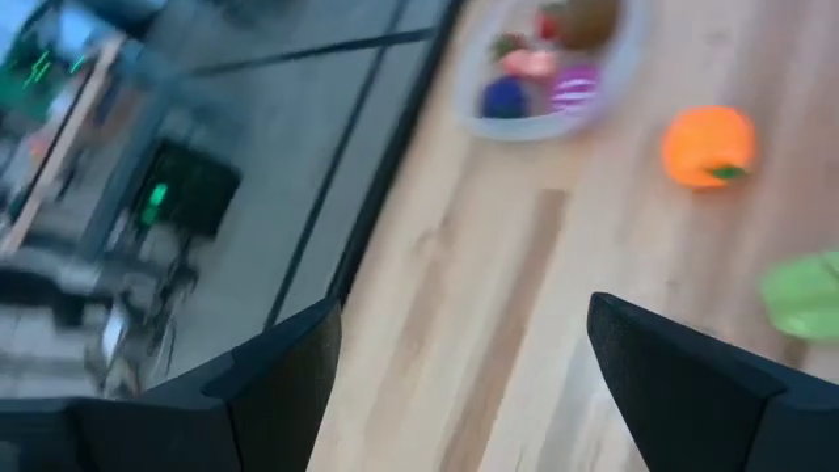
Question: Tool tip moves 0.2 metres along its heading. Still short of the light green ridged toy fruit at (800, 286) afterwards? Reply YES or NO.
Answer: NO.

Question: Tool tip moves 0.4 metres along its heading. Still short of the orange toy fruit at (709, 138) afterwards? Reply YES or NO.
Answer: NO.

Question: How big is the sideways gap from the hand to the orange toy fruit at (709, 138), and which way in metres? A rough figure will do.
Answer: Something like 0.18 metres right.

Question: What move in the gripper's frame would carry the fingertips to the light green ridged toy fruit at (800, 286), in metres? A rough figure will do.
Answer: Move the gripper 0.20 metres right, 0.05 metres down and 0.12 metres forward.

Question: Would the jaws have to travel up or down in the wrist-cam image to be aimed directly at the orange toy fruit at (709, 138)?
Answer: Up in the wrist-cam view.

